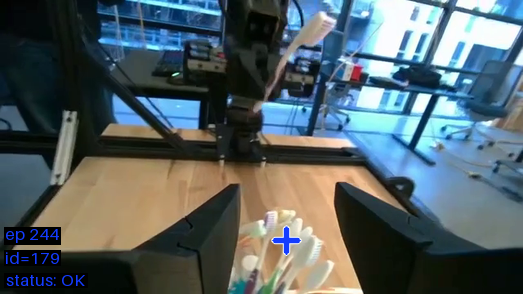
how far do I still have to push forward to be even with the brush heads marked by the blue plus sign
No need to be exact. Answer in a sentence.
Depth-wise, along the approach, the brush heads marked by the blue plus sign lies in front of the fingers by 13 centimetres.
